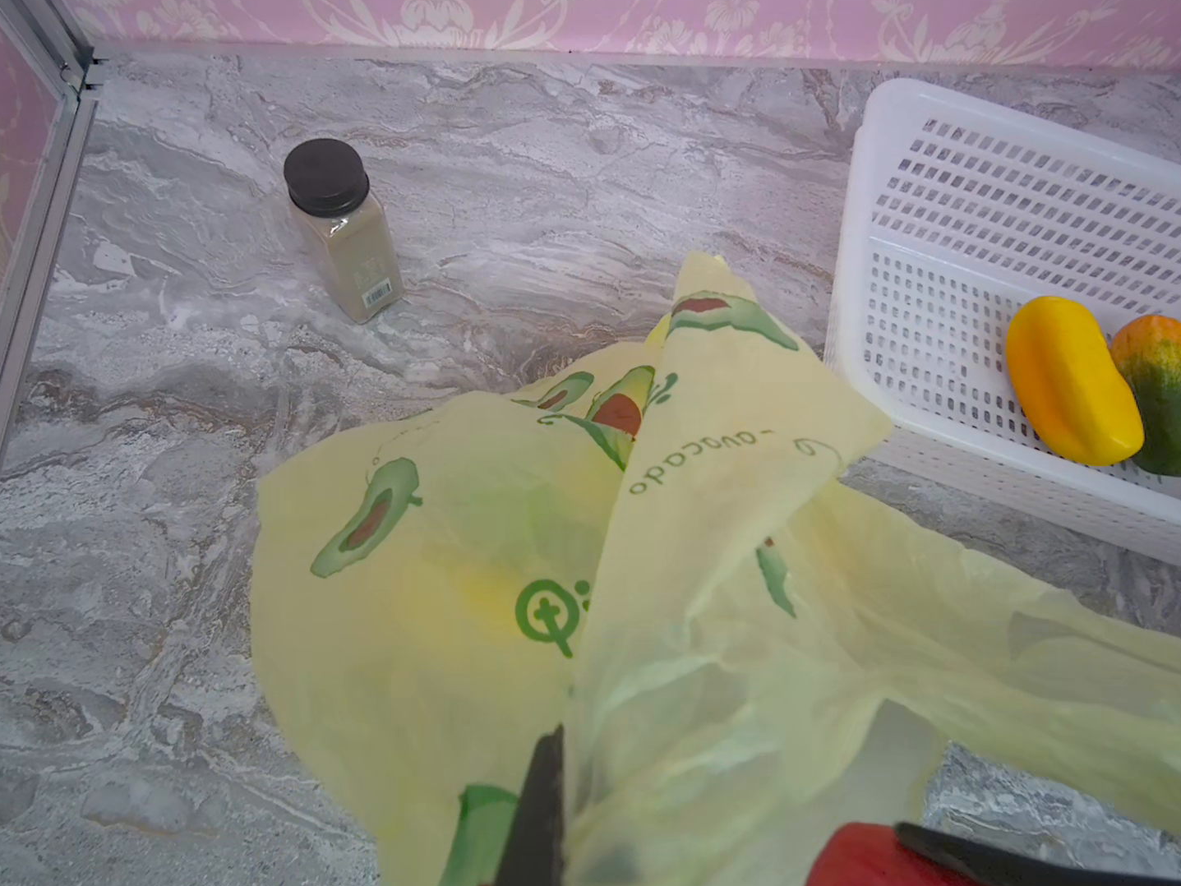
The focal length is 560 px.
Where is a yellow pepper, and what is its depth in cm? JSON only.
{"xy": [1077, 398], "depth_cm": 38.0}
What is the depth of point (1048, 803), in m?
0.33
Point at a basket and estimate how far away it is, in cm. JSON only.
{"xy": [999, 209], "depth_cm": 43.1}
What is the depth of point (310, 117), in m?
0.46
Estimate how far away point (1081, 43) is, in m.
0.60
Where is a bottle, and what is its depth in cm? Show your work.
Location: (337, 205)
Endpoints: (308, 243), (383, 211)
Span in the image = sqrt((383 - 308)**2 + (243 - 211)**2) = 82 px
Actual span ~ 4.6 cm
Distance = focal length * actual span / span in the image = 560 * 4.6 / 82 = 31.4 cm
